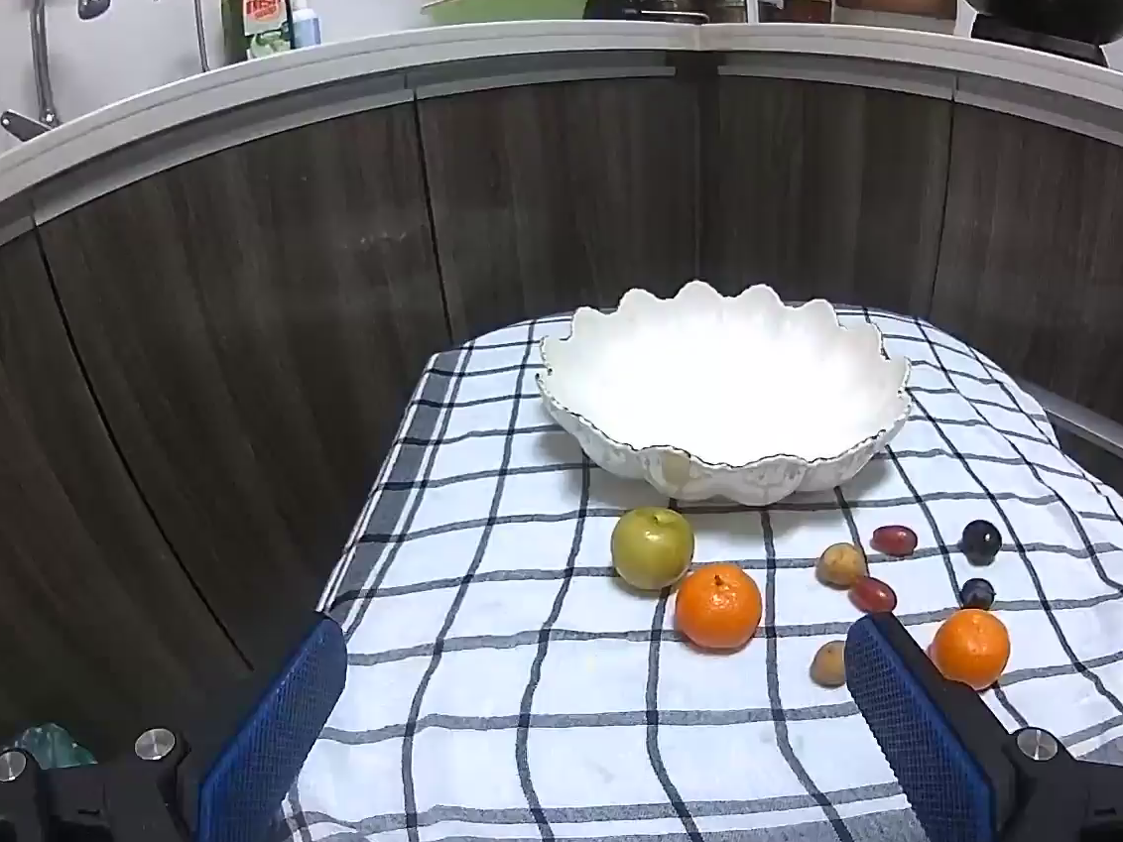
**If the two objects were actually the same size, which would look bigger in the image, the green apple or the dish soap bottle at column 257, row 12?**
The green apple

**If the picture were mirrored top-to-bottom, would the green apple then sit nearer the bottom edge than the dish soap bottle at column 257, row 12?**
No

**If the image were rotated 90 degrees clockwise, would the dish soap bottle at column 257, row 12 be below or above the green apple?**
Above

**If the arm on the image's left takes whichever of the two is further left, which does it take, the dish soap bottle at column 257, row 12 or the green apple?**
The dish soap bottle

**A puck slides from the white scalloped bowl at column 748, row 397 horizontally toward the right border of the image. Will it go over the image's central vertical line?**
No

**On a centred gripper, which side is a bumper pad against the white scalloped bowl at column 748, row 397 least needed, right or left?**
Left

